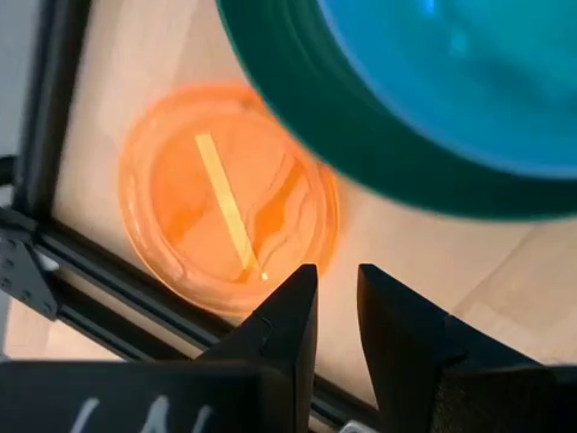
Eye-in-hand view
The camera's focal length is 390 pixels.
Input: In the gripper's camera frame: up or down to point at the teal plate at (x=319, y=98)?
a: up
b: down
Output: a: up
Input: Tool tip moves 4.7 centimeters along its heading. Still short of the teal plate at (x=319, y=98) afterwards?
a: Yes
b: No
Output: a: Yes
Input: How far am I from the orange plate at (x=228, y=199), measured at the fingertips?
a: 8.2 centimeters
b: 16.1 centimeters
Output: b: 16.1 centimeters
